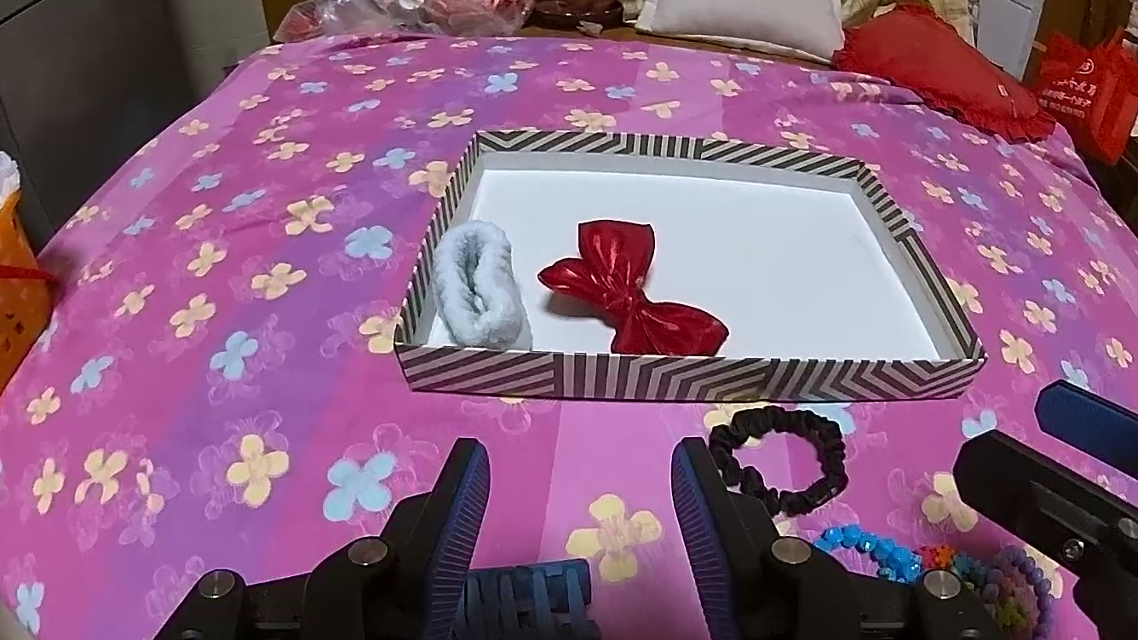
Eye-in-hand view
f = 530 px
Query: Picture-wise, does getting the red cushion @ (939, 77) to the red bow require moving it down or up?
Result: down
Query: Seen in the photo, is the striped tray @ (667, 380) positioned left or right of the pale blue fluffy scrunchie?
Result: right
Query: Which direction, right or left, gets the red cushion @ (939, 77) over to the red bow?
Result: left
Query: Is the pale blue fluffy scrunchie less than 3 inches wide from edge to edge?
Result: yes
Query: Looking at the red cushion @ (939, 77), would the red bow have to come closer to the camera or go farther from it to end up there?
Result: farther
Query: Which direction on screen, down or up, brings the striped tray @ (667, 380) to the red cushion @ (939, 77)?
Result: up
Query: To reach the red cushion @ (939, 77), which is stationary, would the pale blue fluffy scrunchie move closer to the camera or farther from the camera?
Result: farther
